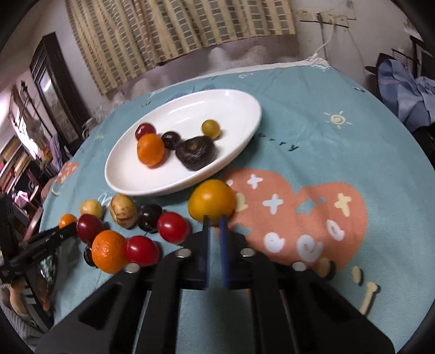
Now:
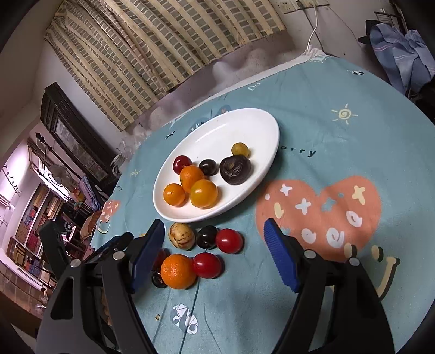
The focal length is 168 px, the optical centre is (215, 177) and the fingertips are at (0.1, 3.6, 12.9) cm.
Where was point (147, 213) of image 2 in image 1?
[97, 179]
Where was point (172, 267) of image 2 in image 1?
[102, 246]
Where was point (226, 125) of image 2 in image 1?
[205, 102]
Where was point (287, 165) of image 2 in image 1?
[262, 154]
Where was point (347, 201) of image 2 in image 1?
[328, 207]
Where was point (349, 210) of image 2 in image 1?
[330, 219]
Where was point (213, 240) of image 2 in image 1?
[154, 223]
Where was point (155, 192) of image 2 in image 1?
[109, 158]
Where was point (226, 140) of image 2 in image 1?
[200, 117]
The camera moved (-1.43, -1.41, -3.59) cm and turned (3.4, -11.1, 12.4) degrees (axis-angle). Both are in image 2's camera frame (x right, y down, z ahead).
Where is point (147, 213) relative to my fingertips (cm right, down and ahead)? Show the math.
In image 1: (97, 179)
Lens distortion: too large to triangulate
Estimated depth ≈ 34.1 cm
Right of the camera ≈ -14.9 cm
Down from the camera ≈ 7.8 cm
From the fingertips = (right, down, depth) - fingertips = (-14.9, 7.8, 34.1) - (0.1, 3.6, 12.9) = (-15.0, 4.2, 21.2) cm
Between the fingers? no
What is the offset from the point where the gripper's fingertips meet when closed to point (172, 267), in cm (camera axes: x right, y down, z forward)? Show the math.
In image 1: (102, 246)
Lens distortion: too large to triangulate
Estimated depth ≈ 16.7 cm
Right of the camera ≈ -4.9 cm
Down from the camera ≈ 10.3 cm
From the fingertips = (right, down, depth) - fingertips = (-4.9, 10.3, 16.7) - (0.1, 3.6, 12.9) = (-5.0, 6.7, 3.8) cm
Between the fingers? no
